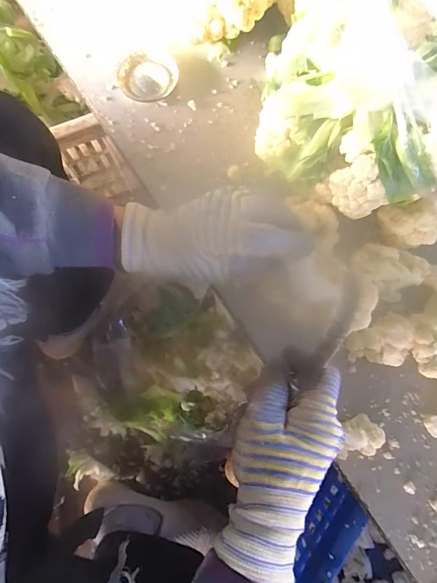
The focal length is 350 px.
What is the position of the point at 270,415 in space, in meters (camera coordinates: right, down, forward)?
(0.035, 0.083, 0.237)

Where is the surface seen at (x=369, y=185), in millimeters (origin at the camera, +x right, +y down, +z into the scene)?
(117, -82, 273)

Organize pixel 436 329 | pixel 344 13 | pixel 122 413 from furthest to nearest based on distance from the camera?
pixel 122 413, pixel 436 329, pixel 344 13

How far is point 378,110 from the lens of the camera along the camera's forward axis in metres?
0.264

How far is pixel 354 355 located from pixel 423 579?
0.188m

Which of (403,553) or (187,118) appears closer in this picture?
(403,553)

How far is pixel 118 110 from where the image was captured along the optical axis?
1.280 ft

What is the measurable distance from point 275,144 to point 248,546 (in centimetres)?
29.1

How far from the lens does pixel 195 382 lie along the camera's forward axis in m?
0.570

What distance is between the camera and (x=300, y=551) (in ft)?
1.089

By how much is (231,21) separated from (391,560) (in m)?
0.763

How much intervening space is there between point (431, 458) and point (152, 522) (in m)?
0.395

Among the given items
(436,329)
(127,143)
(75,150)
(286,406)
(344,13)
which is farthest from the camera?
(75,150)

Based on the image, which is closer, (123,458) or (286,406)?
(286,406)

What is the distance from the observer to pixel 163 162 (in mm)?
381

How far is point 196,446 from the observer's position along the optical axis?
60.0 cm

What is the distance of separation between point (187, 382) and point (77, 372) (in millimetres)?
212

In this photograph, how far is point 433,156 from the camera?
0.251 m

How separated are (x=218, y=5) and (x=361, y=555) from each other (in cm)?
73.9

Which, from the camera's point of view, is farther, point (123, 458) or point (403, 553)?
point (123, 458)

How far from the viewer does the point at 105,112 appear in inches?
15.45

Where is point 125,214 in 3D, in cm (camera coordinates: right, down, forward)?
(-7.5, -6.1, 28.4)

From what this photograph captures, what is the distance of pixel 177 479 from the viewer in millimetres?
605
